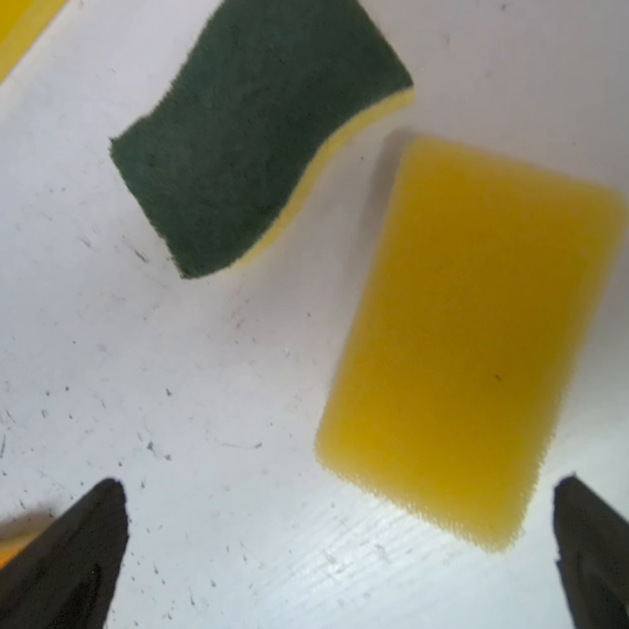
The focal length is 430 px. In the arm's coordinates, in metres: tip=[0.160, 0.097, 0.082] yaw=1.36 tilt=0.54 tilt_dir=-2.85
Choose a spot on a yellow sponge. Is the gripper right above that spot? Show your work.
Yellow sponge: at (502, 237)
Spot straight below the gripper: (377, 414)
Offset right in the picture ≈ 0.039 m
Offset up in the picture ≈ 0.054 m
Picture right, in the arm's axes = (cos(yaw), sin(yaw)) = (cos(1.36), sin(1.36)) = (0.209, 0.978)
Picture up, in the arm's axes = (-sin(yaw), cos(yaw)) = (-0.978, 0.209)
Move = offset right × picture right + offset up × picture up = 0.039 × (0.209, 0.978) + 0.054 × (-0.978, 0.209) = (-0.045, 0.049) m
New position = tip + move = (0.160, 0.097) + (-0.045, 0.049) = (0.115, 0.146) m
Length of the move = √((-0.045)² + 0.049²) = 0.067 m
Lined up (within 0.02 m)? 0.067 ≥ 0.02, so no
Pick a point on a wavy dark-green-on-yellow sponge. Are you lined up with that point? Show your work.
Wavy dark-green-on-yellow sponge: at (293, 72)
Spot straight below the gripper: (377, 414)
Offset right in the picture ≈ -0.030 m
Offset up in the picture ≈ 0.110 m
Picture right, in the arm's axes = (cos(yaw), sin(yaw)) = (cos(1.36), sin(1.36)) = (0.209, 0.978)
Picture up, in the arm's axes = (-sin(yaw), cos(yaw)) = (-0.978, 0.209)
Move = offset right × picture right + offset up × picture up = -0.030 × (0.209, 0.978) + 0.110 × (-0.978, 0.209) = (-0.114, -0.006) m
New position = tip + move = (0.160, 0.097) + (-0.114, -0.006) = (0.046, 0.091) m
Length of the move = √((-0.114)² + (-0.006)²) = 0.114 m
Lined up (within 0.02 m)? 0.114 ≥ 0.02, so no
